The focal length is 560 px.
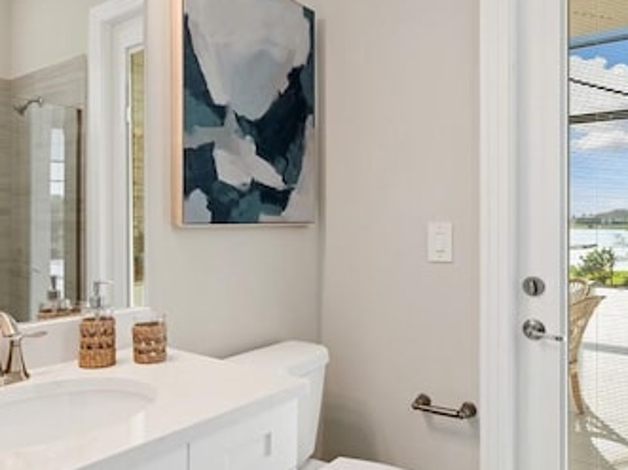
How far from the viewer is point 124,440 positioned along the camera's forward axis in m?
0.79

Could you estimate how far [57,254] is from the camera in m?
1.21

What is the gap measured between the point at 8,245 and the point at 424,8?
1.37 m

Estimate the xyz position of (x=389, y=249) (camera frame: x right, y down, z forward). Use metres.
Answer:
(0.24, 0.04, 1.85)

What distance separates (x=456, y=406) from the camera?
67.9 inches

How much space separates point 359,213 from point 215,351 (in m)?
0.67

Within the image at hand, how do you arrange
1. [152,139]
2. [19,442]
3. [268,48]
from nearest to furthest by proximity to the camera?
[19,442], [152,139], [268,48]

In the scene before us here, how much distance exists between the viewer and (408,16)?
70.4 inches

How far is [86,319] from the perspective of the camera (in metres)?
1.18

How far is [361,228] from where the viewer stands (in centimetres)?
192

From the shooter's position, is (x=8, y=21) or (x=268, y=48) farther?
(x=268, y=48)

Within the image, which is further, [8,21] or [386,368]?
[386,368]

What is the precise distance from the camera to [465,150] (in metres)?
1.69

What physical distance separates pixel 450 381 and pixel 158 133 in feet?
3.69

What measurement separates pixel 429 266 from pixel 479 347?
0.92ft

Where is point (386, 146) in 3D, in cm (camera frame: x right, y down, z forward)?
(23, -29, 185)

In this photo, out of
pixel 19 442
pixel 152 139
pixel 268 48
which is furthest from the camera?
pixel 268 48

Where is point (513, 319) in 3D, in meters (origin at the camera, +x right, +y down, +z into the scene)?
(0.56, 0.24, 1.63)

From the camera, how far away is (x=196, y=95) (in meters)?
1.48

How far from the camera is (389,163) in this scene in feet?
6.04

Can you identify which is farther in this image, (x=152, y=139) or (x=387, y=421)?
(x=387, y=421)

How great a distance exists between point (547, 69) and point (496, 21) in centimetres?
19

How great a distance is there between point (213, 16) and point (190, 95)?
0.83 ft
